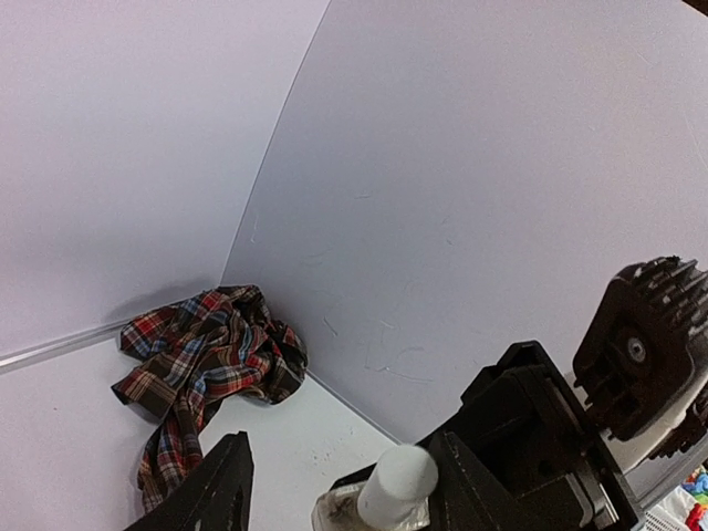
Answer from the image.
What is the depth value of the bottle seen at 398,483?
The distance between the lens and the bottle seen at 398,483 is 3.1 inches.
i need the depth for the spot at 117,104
From the viewpoint of this photo, the spot at 117,104 is 17.6 inches away.
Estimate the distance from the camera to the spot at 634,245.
From where the picture was taken, the spot at 634,245 is about 17.9 inches away.
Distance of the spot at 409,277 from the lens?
By my estimate, the spot at 409,277 is 25.8 inches from the camera.
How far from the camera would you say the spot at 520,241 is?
The spot at 520,241 has a depth from the camera of 21.6 inches.
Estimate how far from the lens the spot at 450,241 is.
The estimated depth of the spot at 450,241 from the camera is 24.0 inches.
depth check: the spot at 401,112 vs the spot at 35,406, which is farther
Between the spot at 401,112 and the spot at 35,406, the more distant from the lens is the spot at 401,112.
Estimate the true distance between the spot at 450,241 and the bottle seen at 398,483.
The actual distance between the spot at 450,241 and the bottle seen at 398,483 is close to 22.1 inches.
